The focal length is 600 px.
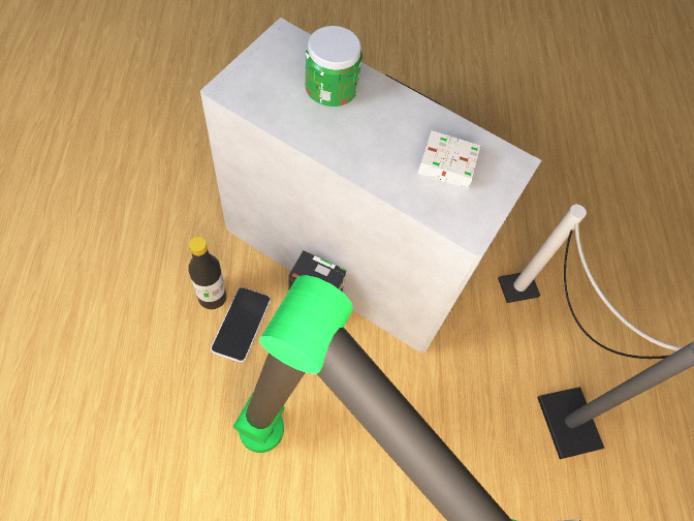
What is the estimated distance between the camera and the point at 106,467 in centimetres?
112.2

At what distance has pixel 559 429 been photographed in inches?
47.50

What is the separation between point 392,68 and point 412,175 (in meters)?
0.81

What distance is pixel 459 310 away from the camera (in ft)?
4.36

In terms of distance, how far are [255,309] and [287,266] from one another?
0.397 ft

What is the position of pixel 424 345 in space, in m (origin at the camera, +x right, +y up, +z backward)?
(0.162, -0.177, -1.242)

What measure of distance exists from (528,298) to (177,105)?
97.9 centimetres

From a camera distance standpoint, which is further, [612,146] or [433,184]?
[612,146]

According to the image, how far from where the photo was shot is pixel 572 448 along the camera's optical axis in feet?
3.91

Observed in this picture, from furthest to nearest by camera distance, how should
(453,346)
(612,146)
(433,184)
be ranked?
(612,146) > (453,346) > (433,184)

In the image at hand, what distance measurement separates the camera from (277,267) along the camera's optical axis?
4.401ft

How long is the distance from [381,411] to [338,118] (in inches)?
22.21

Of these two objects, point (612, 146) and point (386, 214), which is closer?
point (386, 214)

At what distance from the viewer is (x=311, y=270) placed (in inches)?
45.55

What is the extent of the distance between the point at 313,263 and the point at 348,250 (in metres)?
0.09

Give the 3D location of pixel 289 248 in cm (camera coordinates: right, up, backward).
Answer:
(-11.9, 2.5, -125.2)

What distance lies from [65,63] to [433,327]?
116.4cm

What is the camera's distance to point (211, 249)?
1348 millimetres

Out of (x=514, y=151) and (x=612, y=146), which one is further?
(x=612, y=146)

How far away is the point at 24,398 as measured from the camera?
1168mm

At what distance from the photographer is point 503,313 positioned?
1333mm

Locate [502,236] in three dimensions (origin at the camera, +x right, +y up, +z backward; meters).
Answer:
(0.372, 0.058, -1.428)

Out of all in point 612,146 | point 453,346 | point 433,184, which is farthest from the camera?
point 612,146
